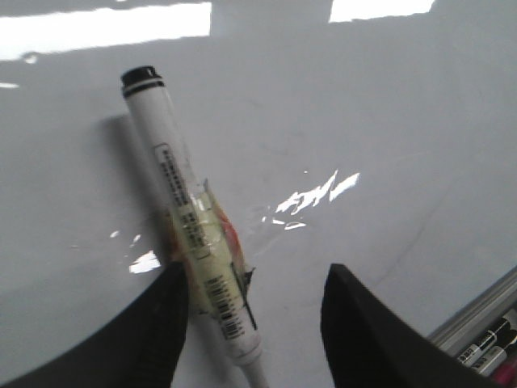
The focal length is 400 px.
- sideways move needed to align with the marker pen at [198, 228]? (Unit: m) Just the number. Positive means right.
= -0.02
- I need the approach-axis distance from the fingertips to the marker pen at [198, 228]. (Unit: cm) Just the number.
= 3
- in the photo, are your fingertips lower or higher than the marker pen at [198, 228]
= lower
